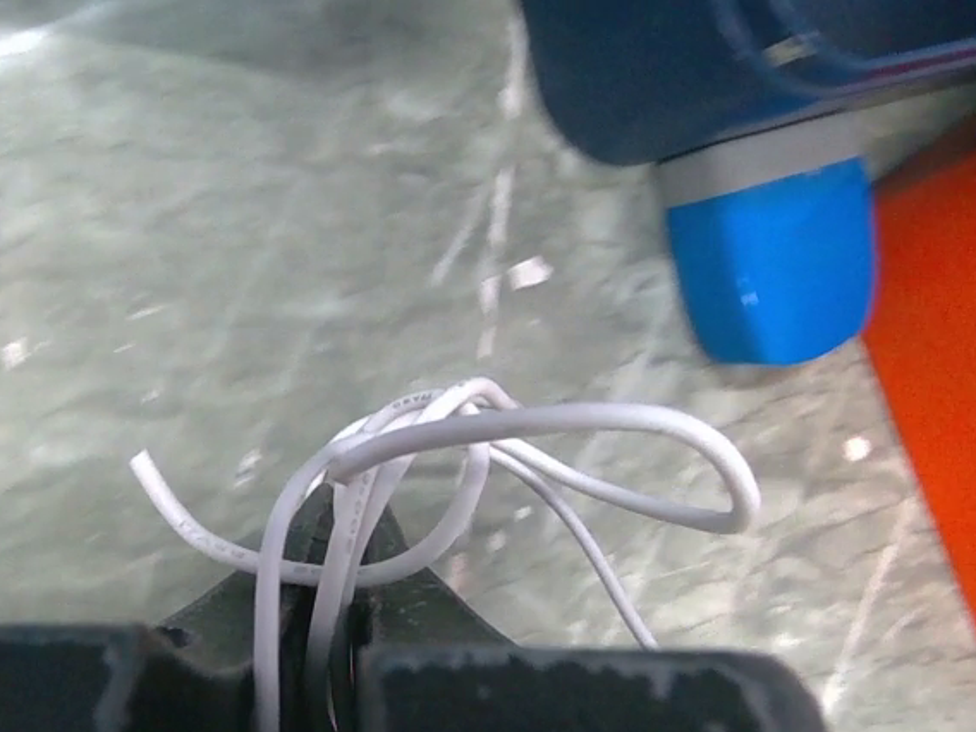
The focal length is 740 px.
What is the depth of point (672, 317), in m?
0.18
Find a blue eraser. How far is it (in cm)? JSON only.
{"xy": [770, 205], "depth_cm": 15.8}
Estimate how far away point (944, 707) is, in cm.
22.2
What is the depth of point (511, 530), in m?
0.17
